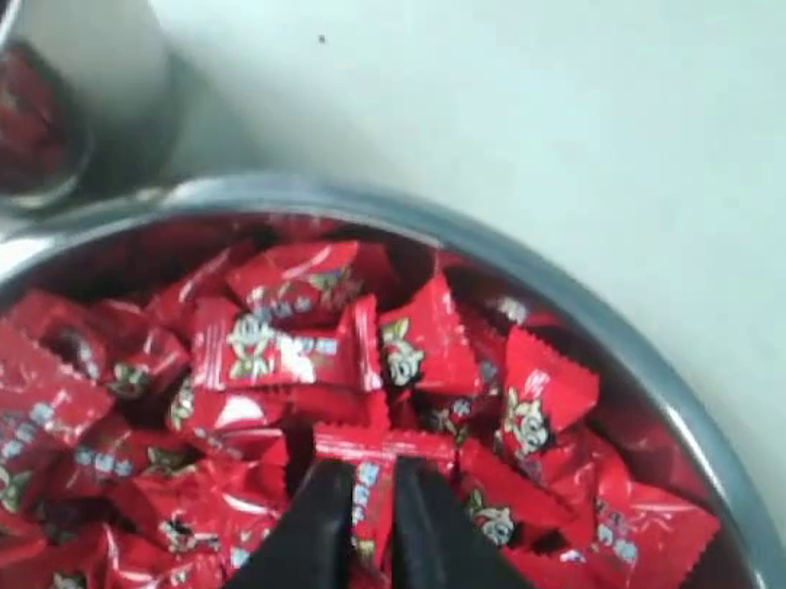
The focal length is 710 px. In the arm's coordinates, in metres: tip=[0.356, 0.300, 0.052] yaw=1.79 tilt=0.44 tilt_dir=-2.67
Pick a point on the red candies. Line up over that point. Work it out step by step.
Red candies: at (286, 350)
Going straight down, the gripper lands at: (389, 477)
Offset right in the image ~ -0.024 m
Offset up in the image ~ 0.027 m
Image right, in the arm's axes = (cos(yaw), sin(yaw)) = (cos(1.79), sin(1.79)) = (-0.217, 0.976)
Image up, in the arm's axes = (-sin(yaw), cos(yaw)) = (-0.976, -0.217)
Move = offset right * image right + offset up * image up = -0.024 * (-0.217, 0.976) + 0.027 * (-0.976, -0.217) = (-0.021, -0.029) m
New position = tip + move = (0.356, 0.300) + (-0.021, -0.029) = (0.335, 0.271) m
Distance to move = sqrt((-0.021)**2 + (-0.029)**2) = 0.036 m
Lined up to begin with (within 0.02 m)? 0.036 >= 0.02, so no
